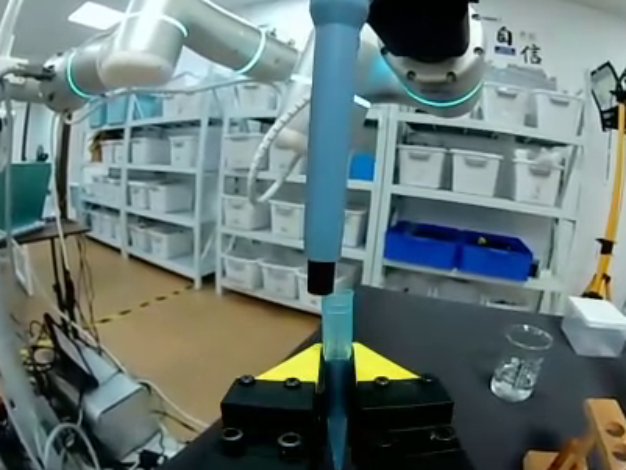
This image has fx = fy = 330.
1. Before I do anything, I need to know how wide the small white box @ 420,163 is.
0.8 ft
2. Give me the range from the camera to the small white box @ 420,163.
6.0 ft
